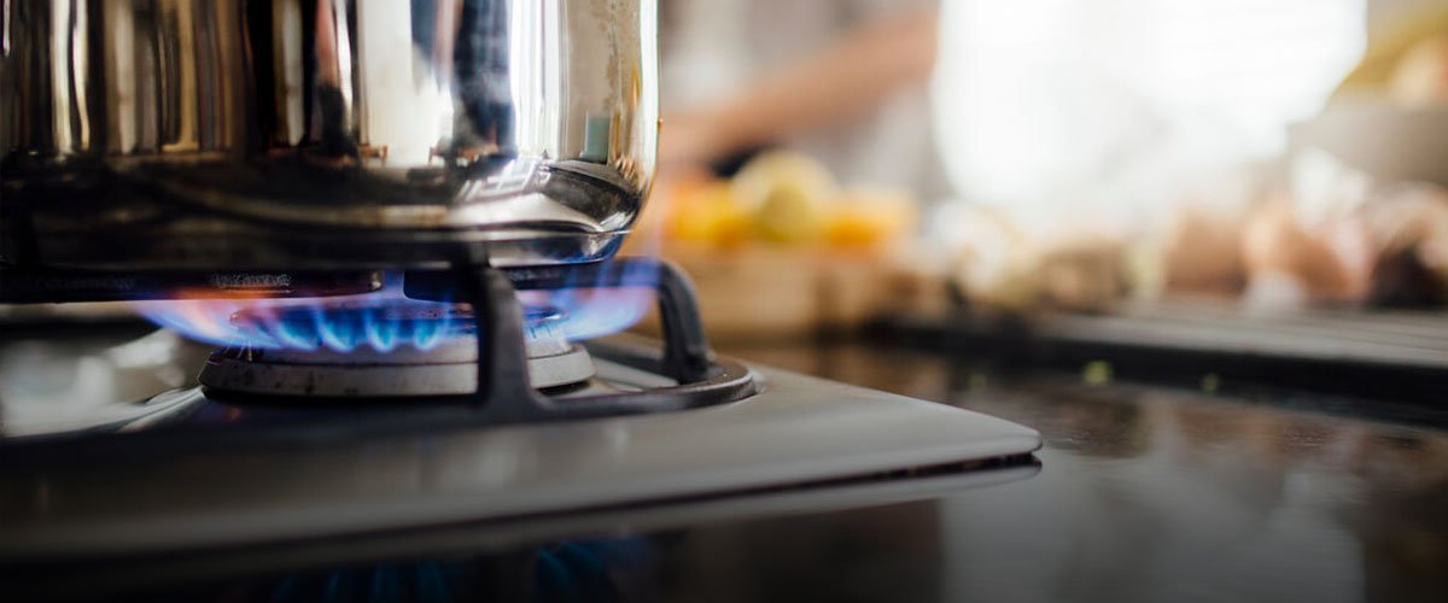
Measured from the camera, the burner cap is 0.259 metres away.
The distance from the spot at pixel [1, 78] to the burner cap at [391, 363] is 0.097 metres.
The spot at pixel [1437, 388] is more remote from the camera than the spot at pixel [1, 78] by 0.089 metres.
The picture puts the spot at pixel [607, 44] at a depth of 0.275 metres.
The spot at pixel [427, 133] is at a depth of 0.248 metres.
From the spot at pixel [1437, 388] to the spot at pixel [607, 44] it is 0.240 metres.
